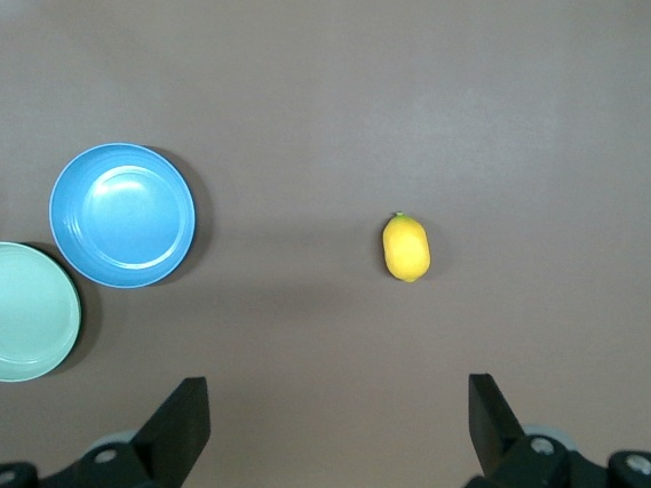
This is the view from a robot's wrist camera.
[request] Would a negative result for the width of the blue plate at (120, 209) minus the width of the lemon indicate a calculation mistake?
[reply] Yes
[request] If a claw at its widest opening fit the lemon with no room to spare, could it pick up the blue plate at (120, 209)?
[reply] No
